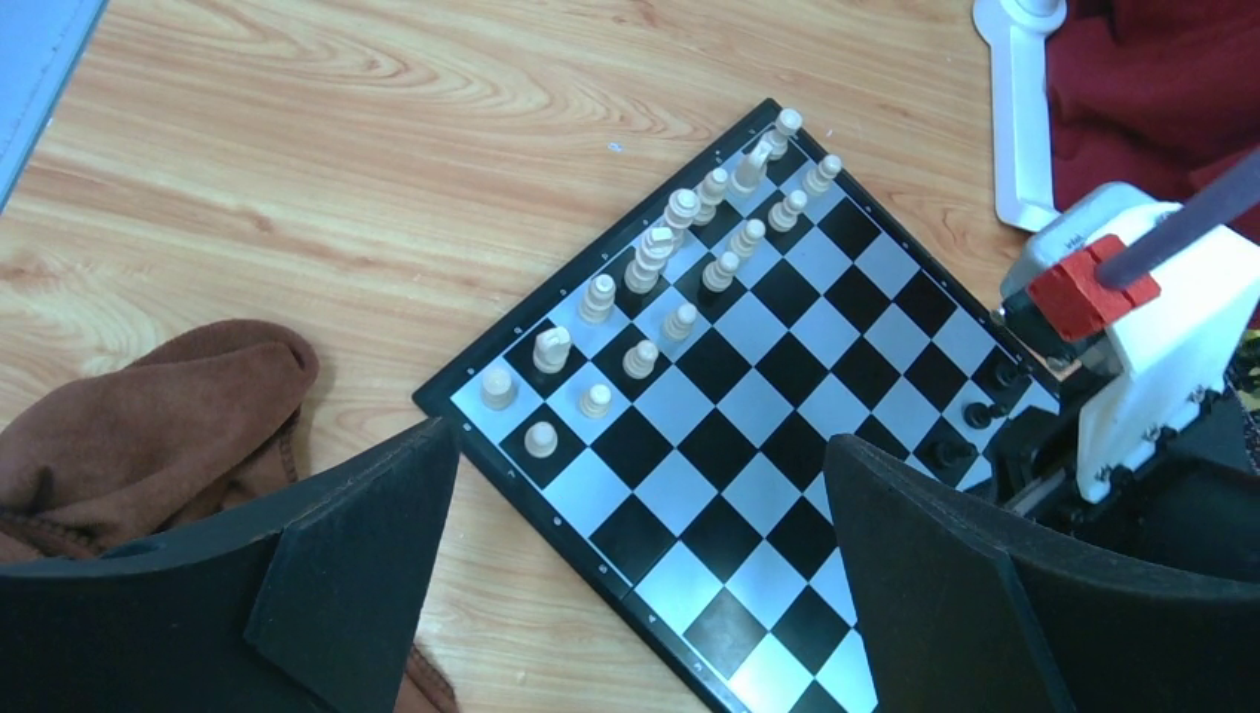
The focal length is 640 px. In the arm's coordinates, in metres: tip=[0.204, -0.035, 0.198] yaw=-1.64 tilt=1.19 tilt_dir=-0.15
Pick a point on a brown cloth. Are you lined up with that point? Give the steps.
Brown cloth: pixel (150, 446)
Where the gripper would land if lowered straight down: (571, 505)
Gap right in the picture: about -0.181 m
Gap up in the picture: about 0.016 m
Picture right, in the arm's axes = (cos(yaw), sin(yaw)) = (cos(-1.64), sin(-1.64)) = (-0.069, -0.998)
Picture up, in the arm's axes = (-sin(yaw), cos(yaw)) = (0.998, -0.069)
Move = gap right * picture right + gap up * picture up = -0.181 * (-0.069, -0.998) + 0.016 * (0.998, -0.069) = (0.028, 0.180) m
New position = tip + move = (0.204, -0.035) + (0.028, 0.180) = (0.232, 0.145) m
Length of the move = sqrt(0.028^2 + 0.180^2) = 0.182 m
Lined up (within 0.02 m)? 0.182 >= 0.02, so no
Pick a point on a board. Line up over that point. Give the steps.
Board: pixel (846, 345)
Where the gripper would land if lowered straight down: (571, 505)
Gap right in the picture: about 0.151 m
Gap up in the picture: about 0.095 m
Picture right, in the arm's axes = (cos(yaw), sin(yaw)) = (cos(-1.64), sin(-1.64)) = (-0.069, -0.998)
Picture up, in the arm's axes = (-sin(yaw), cos(yaw)) = (0.998, -0.069)
Move = gap right * picture right + gap up * picture up = 0.151 * (-0.069, -0.998) + 0.095 * (0.998, -0.069) = (0.084, -0.157) m
New position = tip + move = (0.204, -0.035) + (0.084, -0.157) = (0.288, -0.192) m
Length of the move = sqrt(0.084^2 + (-0.157)^2) = 0.178 m
Lined up to begin with (within 0.02 m)? 0.178 >= 0.02, so no
